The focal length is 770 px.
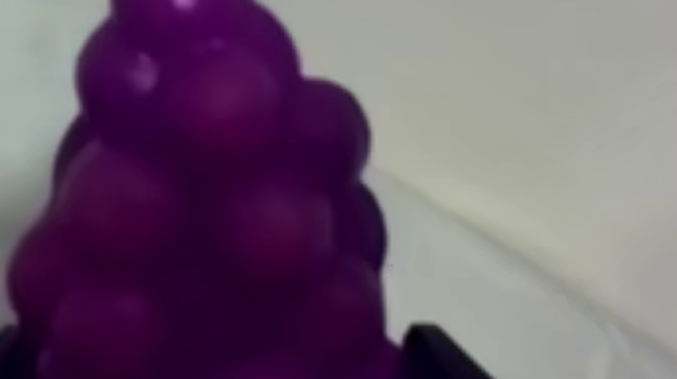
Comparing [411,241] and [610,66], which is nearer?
[610,66]

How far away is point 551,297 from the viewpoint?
0.53 metres

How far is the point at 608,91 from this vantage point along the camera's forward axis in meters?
0.41

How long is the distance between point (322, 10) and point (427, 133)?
105 mm

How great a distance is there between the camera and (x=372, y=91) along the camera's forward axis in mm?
460

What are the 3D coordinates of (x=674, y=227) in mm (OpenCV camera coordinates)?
(221, 25, 470)

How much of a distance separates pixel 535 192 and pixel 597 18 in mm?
142

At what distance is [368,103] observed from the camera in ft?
1.53

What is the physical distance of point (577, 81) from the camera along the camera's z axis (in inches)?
16.07

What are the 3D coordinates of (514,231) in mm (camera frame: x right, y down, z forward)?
(120, 29, 515)

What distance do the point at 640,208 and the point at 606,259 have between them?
59mm

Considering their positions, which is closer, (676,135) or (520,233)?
(676,135)

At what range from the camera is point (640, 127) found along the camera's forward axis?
417 mm

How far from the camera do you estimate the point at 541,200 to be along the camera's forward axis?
19.23 inches

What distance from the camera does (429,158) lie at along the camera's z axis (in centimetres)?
49.0

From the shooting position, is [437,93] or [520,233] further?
[520,233]

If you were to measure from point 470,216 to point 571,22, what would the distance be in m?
0.17
